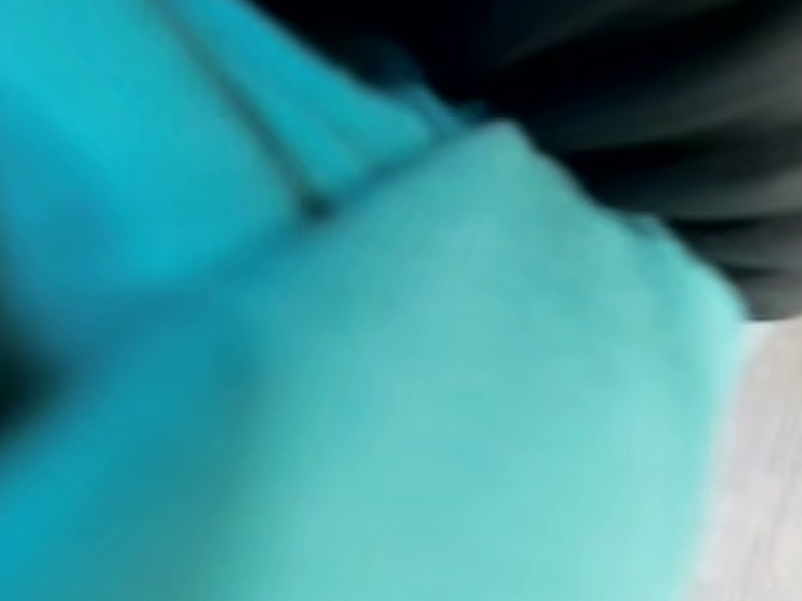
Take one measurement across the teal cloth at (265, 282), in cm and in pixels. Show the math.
True size ≈ 13.3 cm
Endpoints: (2, 282), (719, 282)
Size in the image = 719 − 2 = 717 px
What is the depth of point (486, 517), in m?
0.07
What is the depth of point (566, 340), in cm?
7.9
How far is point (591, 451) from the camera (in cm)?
7.7
